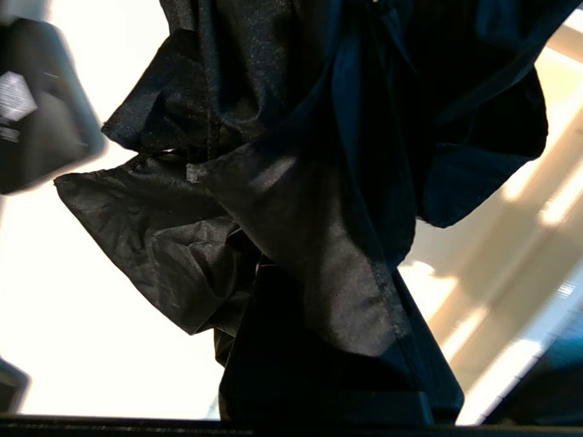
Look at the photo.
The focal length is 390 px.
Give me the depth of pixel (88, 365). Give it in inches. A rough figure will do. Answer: 15 in.
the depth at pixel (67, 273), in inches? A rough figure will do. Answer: 14 in.
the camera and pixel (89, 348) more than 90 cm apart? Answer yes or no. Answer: No.
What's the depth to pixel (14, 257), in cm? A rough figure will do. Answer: 36 cm.
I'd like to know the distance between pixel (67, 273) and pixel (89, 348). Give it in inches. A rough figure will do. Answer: 3 in.
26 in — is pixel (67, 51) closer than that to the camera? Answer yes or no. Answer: Yes.
